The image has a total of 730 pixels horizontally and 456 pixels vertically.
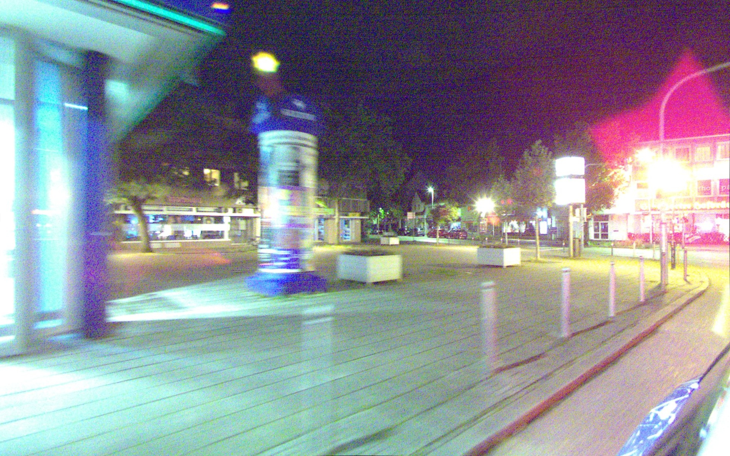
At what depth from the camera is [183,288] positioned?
8641 millimetres

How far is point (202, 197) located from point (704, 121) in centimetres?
4911

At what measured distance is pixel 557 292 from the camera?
326 inches

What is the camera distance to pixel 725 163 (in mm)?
35634

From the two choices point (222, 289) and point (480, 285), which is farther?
point (480, 285)

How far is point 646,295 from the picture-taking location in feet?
24.5

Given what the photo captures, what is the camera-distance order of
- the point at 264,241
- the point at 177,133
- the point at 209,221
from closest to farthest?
the point at 264,241 → the point at 177,133 → the point at 209,221

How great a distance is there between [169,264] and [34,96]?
36.9ft

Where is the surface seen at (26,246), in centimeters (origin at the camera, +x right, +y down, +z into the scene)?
(-388, 26, 439)

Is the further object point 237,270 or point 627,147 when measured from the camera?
point 627,147

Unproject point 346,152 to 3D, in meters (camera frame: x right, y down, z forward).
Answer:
(-1.01, -5.29, 29.19)

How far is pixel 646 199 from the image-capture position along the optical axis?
38.4m

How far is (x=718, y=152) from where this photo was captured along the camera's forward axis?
35804 mm

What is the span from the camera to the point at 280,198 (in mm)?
8005

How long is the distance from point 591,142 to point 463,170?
1858 cm

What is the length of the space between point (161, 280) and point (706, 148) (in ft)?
157

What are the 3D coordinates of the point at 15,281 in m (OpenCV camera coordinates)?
(-3.73, 0.60, 4.09)

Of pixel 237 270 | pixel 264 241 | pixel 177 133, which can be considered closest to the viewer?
pixel 264 241

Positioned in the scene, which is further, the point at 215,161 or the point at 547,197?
the point at 215,161

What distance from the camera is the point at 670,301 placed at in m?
7.49

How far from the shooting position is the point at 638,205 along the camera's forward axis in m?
38.6

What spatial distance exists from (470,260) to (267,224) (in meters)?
11.2

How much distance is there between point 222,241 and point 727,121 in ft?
161
